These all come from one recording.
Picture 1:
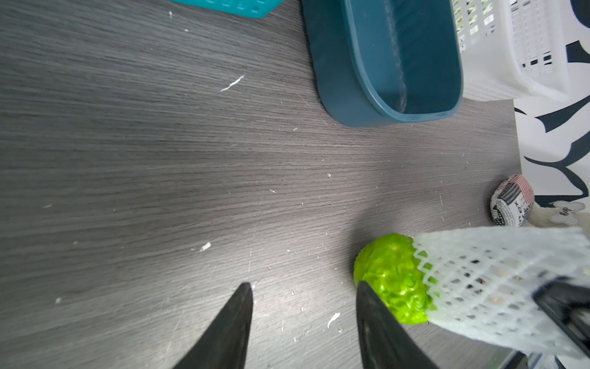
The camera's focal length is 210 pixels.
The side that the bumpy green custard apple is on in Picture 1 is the right.
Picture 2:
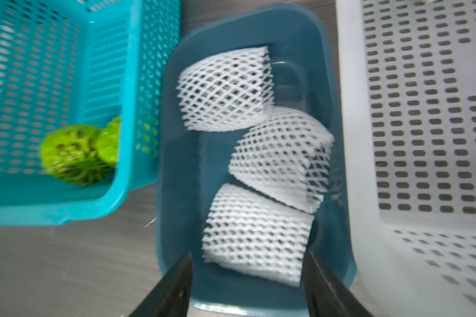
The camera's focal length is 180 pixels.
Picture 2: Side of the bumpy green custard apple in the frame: left.
